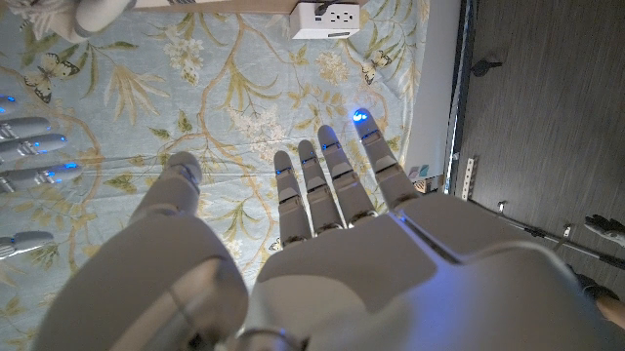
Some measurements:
Where along the depth axis is point (549, 24), counting from the camera, in millimeters?
approximately 1031 millimetres
Point (504, 192) and point (398, 82): which one is nearer to the camera?
point (398, 82)
Tell me the distance from the viewpoint to point (502, 89). In millimeters, please.
approximately 1247 millimetres
